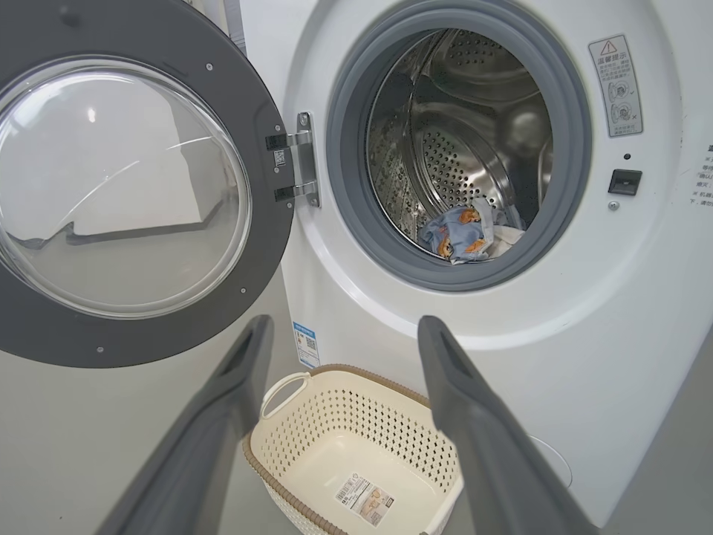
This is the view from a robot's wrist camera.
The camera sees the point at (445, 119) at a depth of 72cm.
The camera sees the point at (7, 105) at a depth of 31cm.
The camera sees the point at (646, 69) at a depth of 29cm.
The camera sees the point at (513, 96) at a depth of 65cm.
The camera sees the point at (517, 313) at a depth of 44cm.
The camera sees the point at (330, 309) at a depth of 63cm.
